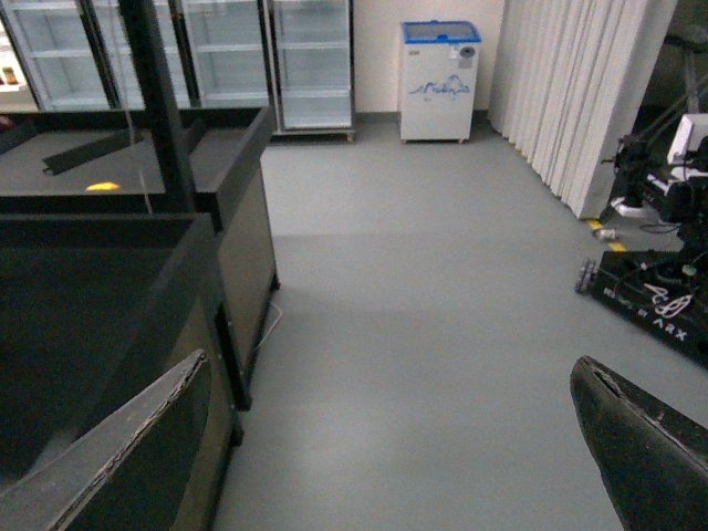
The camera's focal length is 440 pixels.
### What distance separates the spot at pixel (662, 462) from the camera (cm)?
7.4cm.

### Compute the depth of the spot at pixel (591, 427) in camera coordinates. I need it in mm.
Roughly 92mm from the viewpoint.

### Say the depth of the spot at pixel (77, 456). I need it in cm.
It's roughly 6.7cm from the lens.

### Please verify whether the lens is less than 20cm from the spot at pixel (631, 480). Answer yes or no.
yes

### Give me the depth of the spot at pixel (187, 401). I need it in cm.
8.6cm.

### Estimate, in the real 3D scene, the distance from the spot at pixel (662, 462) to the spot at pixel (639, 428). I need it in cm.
About 0.6cm.

